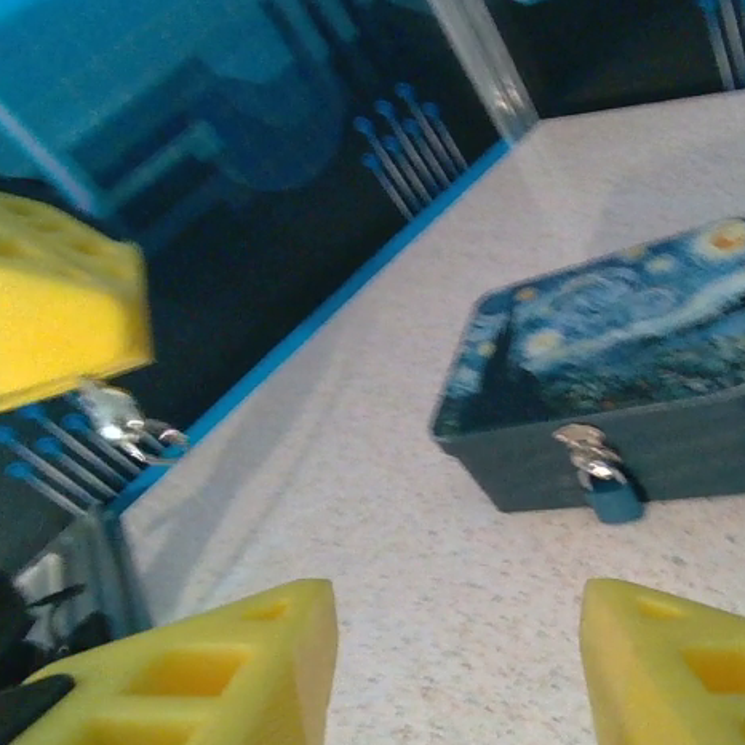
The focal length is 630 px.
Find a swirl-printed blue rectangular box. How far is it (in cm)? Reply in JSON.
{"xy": [622, 330], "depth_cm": 31.8}
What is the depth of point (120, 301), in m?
0.137
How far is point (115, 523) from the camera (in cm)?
66.5
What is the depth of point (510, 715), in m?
0.288
